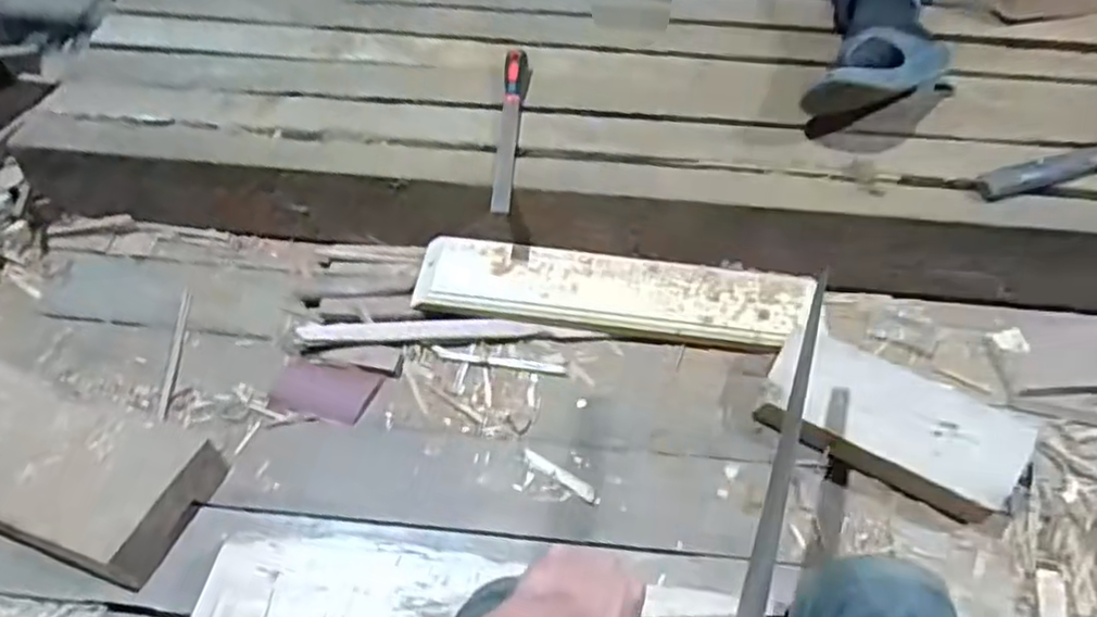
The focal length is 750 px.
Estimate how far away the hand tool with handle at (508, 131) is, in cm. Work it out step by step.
Opposite edges: (519, 48), (501, 215)
Physical size ≈ 20.9 cm
Apparent size = √((519 − 501)² + (215 − 48)²) = 168 px
Distance = focal length × physical size ÷ apparent size = 750 × 20.9 ÷ 168 = 93.3 cm
